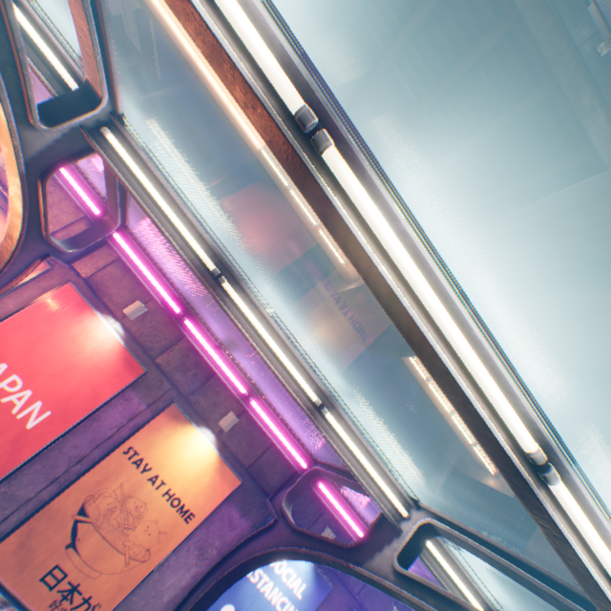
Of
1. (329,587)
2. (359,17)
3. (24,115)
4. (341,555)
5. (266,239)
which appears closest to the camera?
(24,115)

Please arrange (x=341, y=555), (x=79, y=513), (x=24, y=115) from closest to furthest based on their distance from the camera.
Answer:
(x=24, y=115) < (x=341, y=555) < (x=79, y=513)

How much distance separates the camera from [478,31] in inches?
299

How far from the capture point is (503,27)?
704 cm

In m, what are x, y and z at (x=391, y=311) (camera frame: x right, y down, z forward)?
(0.49, 0.04, 1.73)

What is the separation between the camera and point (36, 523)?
623 centimetres

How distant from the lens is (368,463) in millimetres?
4531

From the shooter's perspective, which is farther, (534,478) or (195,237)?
(195,237)

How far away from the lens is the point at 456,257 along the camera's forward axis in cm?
913

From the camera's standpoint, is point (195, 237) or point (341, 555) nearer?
point (195, 237)

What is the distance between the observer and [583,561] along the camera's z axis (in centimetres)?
186

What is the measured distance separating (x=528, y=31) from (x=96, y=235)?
10342mm

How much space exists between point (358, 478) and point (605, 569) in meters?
2.90

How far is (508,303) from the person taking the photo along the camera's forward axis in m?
8.00

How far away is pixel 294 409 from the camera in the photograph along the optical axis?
27.6 feet

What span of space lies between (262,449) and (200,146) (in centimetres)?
3057

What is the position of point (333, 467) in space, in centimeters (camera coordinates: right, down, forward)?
(63, 360, 680)

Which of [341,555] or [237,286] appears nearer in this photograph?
[237,286]

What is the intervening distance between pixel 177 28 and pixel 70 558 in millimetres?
19689

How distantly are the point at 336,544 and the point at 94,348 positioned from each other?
6.31 m

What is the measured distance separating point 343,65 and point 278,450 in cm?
1130

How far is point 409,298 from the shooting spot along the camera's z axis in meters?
1.72

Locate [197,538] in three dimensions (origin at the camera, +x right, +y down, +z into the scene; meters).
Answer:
(-2.59, 5.57, 7.29)
